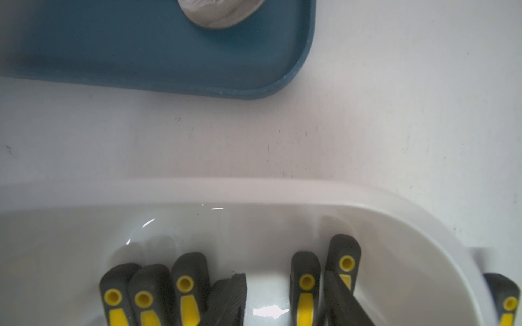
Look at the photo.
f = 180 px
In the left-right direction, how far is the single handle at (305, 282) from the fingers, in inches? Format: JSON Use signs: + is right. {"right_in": 0.7}
